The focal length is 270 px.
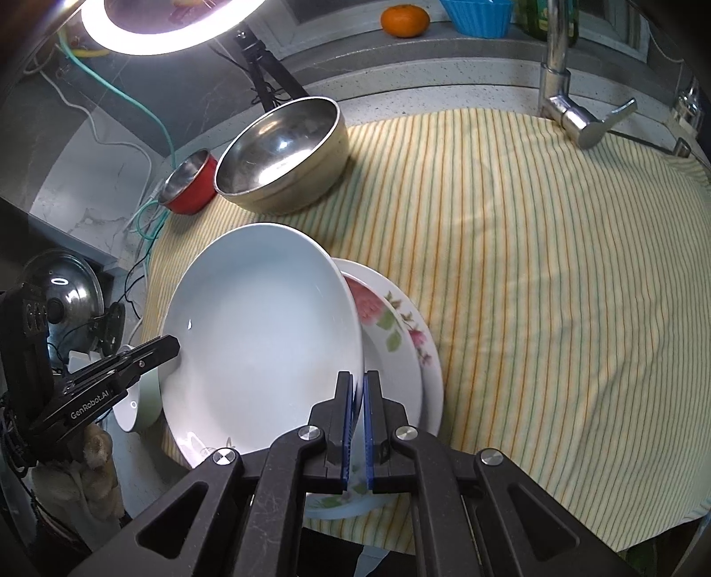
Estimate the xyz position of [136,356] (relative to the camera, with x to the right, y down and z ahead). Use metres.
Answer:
(-0.164, 0.036, 0.152)

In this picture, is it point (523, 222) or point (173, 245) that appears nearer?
point (523, 222)

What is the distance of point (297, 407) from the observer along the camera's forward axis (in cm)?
15.2

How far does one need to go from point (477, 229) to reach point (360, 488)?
0.21m

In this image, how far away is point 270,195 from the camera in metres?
0.21

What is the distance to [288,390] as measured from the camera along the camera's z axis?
0.516ft

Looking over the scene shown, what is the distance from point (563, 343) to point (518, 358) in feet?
0.13

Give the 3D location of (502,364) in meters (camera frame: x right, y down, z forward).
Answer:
(0.102, 0.040, 0.170)

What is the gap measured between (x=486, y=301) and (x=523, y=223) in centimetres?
7.7

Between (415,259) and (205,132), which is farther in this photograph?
(205,132)

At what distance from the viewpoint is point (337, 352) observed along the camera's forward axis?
147 mm

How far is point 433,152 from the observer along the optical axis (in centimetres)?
23.8

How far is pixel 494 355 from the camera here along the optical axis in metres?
0.17

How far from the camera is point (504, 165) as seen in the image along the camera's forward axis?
0.680 feet

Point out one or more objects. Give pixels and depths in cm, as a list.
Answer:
- floral plate (400, 337): 16.3 cm

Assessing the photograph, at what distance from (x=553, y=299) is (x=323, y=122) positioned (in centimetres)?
26.9

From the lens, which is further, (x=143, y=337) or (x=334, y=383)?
(x=143, y=337)

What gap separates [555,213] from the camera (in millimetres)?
180
